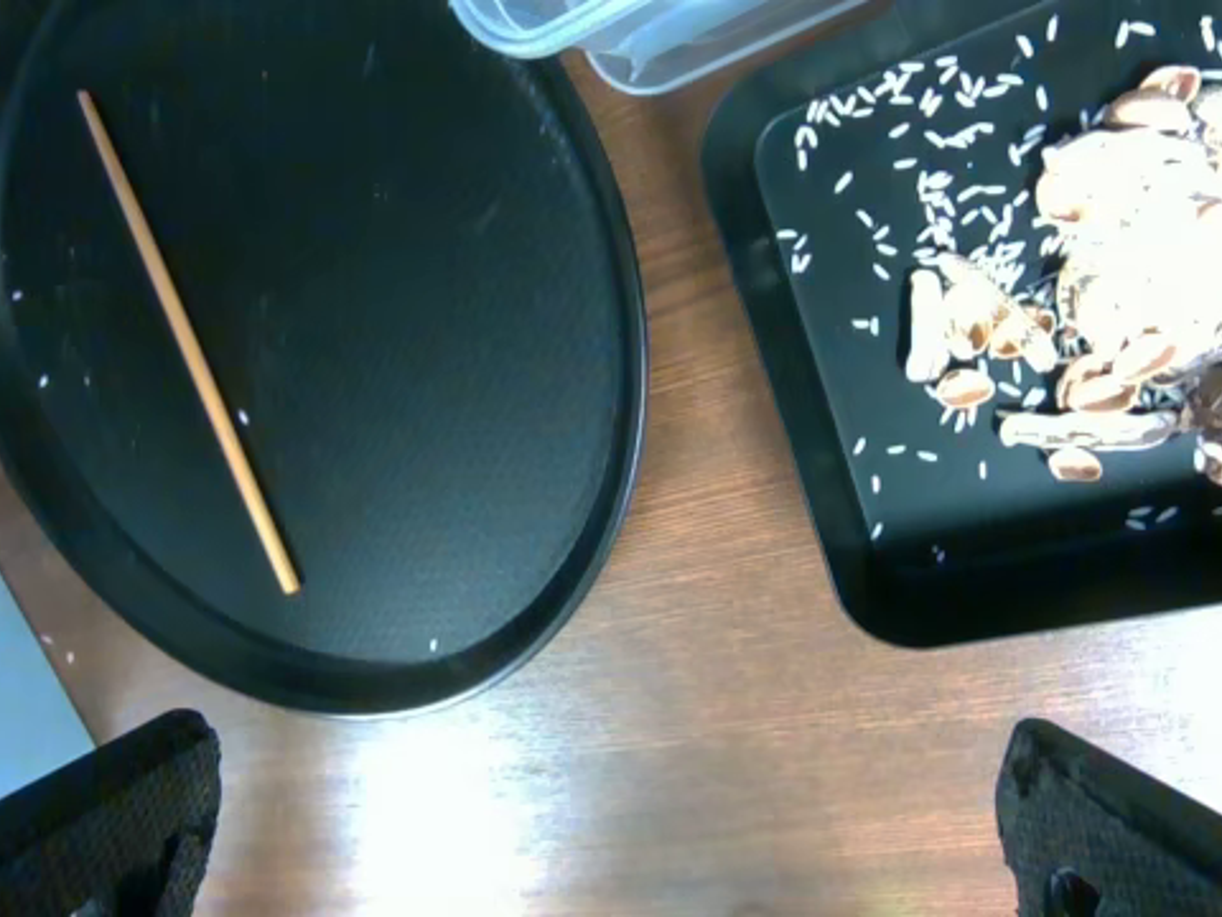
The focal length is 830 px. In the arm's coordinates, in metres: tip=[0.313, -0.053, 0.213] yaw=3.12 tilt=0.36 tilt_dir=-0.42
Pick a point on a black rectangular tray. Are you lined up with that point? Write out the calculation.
Black rectangular tray: pixel (1004, 556)
Spot straight below the gripper: (803, 398)
Gap right in the image ≈ 0.071 m
Gap up in the image ≈ -0.053 m
Image right, in the arm's axes = (cos(yaw), sin(yaw)) = (cos(3.12), sin(3.12)) = (-1.000, 0.022)
Image up, in the arm's axes = (-sin(yaw), cos(yaw)) = (-0.022, -1.000)
Move = gap right × image right + gap up × image up = 0.071 × (-1.000, 0.022) + (-0.053) × (-0.022, -1.000) = (-0.070, 0.055) m
Goal = tip + move = (0.313, -0.053) + (-0.070, 0.055) = (0.243, 0.002) m
Length of the move = √((-0.070)² + 0.055²) = 0.089 m
Lined up (within 0.02 m)? 0.089 ≥ 0.02, so no
